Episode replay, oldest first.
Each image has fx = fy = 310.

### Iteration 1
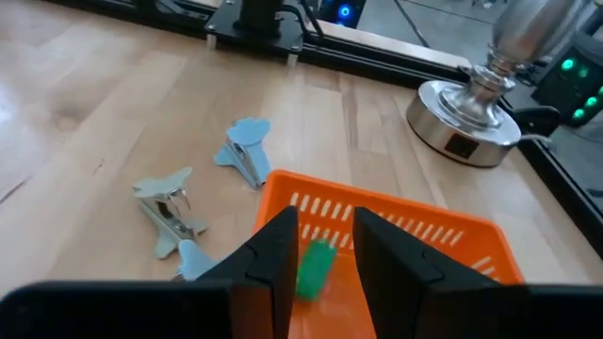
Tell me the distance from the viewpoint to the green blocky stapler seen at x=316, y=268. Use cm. 18.8 cm

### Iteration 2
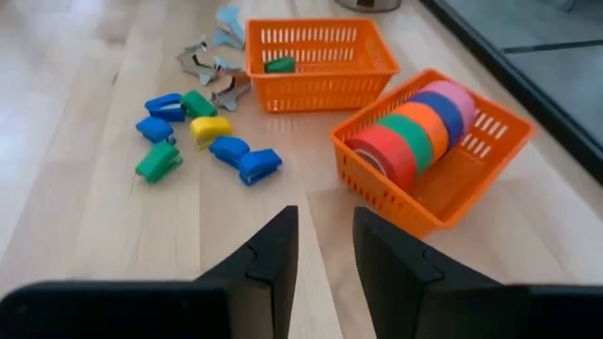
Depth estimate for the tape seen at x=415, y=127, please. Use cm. 24.4 cm
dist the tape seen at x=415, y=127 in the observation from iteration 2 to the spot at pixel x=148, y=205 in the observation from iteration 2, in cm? 22.9 cm
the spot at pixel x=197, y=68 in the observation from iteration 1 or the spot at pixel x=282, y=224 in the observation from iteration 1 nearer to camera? the spot at pixel x=282, y=224 in the observation from iteration 1

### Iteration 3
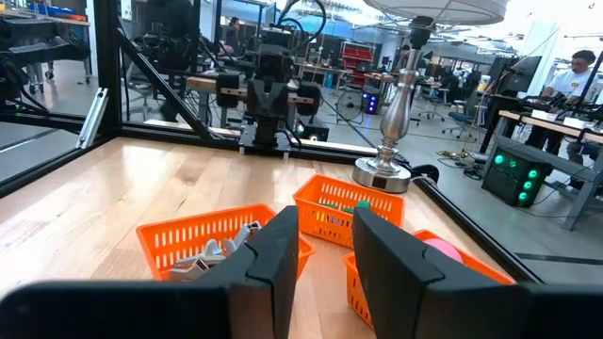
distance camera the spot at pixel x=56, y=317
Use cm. 3.3 cm
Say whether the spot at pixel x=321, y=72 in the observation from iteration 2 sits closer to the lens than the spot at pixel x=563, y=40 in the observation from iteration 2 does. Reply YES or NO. YES
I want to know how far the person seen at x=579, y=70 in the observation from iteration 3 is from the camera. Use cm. 307.3 cm
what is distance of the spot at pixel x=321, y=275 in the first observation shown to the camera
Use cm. 18.7 cm
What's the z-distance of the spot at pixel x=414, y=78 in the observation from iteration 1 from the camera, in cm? 43.6 cm
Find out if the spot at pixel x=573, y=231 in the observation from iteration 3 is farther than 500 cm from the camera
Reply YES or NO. NO
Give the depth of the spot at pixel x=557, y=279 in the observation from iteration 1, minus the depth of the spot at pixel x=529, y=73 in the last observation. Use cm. -322.3 cm
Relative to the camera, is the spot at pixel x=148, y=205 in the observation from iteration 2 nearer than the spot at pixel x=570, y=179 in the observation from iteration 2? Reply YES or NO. YES
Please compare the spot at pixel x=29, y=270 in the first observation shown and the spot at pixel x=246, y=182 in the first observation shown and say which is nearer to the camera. the spot at pixel x=29, y=270 in the first observation shown
